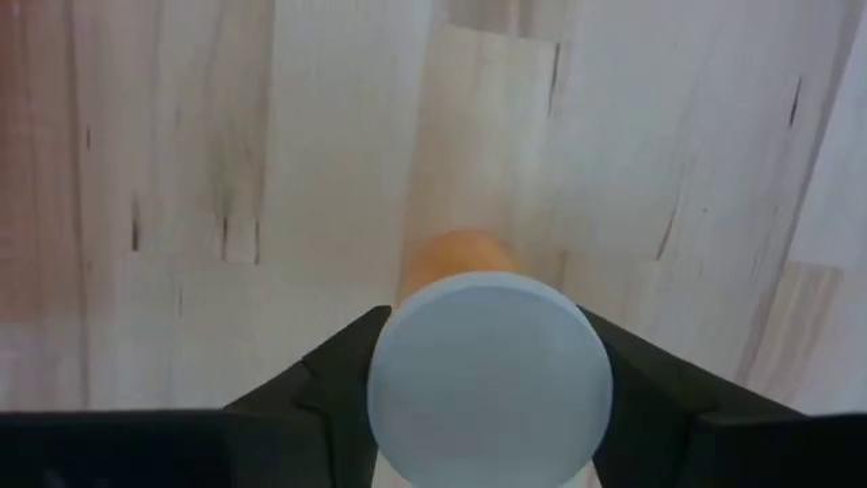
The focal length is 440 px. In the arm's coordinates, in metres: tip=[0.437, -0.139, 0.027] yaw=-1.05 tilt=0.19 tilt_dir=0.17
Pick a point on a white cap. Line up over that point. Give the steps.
White cap: at (396, 373)
Where the gripper would land: (476, 321)
Error right in the image ~ -0.019 m
Error up in the image ~ 0.003 m
Image right, in the arm's axes = (cos(yaw), sin(yaw)) = (cos(-1.05), sin(-1.05)) = (0.498, -0.867)
Image up, in the arm's axes = (-sin(yaw), cos(yaw)) = (0.867, 0.498)
Move = error right * image right + error up * image up = -0.019 * (0.498, -0.867) + 0.003 * (0.867, 0.498) = (-0.007, 0.018) m
Goal = tip + move = (0.437, -0.139) + (-0.007, 0.018) = (0.430, -0.121) m
Distance to move = sqrt((-0.007)**2 + 0.018**2) = 0.019 m
Lined up already (within 0.02 m)? 0.019 < 0.02, so yes
